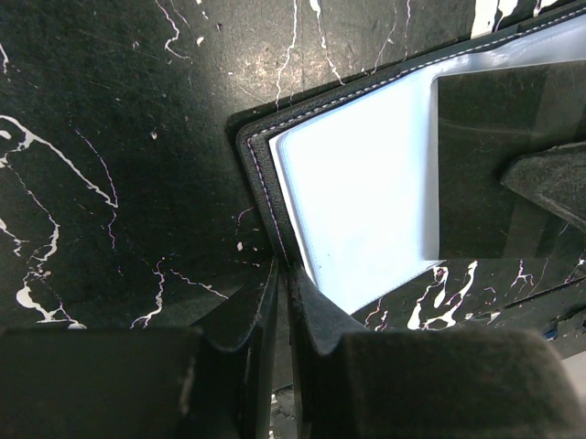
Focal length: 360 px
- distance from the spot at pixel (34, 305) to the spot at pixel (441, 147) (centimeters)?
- That's roughly 15.7 centimeters.
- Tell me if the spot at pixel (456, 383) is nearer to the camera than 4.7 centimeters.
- yes
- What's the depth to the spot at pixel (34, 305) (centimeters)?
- 12.3 centimeters or so.
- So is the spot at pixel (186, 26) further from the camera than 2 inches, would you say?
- yes
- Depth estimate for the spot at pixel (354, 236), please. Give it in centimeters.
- About 14.6 centimeters from the camera.
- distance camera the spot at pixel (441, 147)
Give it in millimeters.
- The spot at pixel (441, 147) sits about 134 millimeters away.
